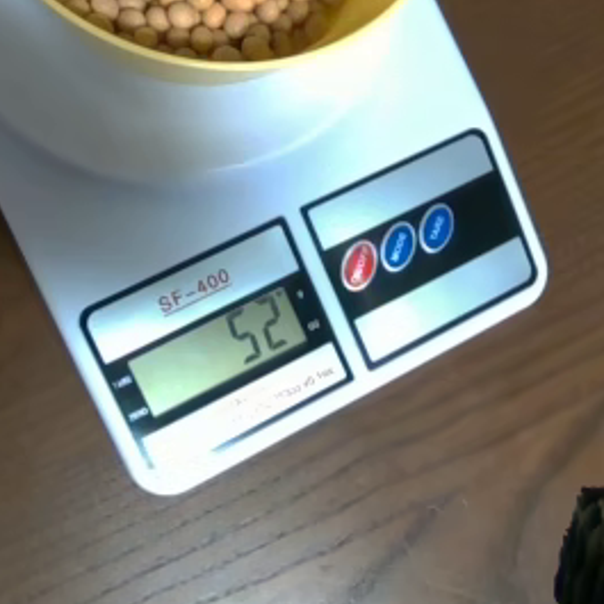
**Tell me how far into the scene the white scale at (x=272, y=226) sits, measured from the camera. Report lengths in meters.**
0.226 meters

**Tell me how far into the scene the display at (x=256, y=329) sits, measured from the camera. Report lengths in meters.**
0.225 meters

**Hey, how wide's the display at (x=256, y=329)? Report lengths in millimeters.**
18 millimeters

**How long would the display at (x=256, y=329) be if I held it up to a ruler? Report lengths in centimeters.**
5.1 centimeters

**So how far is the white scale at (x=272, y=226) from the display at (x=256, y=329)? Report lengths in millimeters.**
32 millimeters

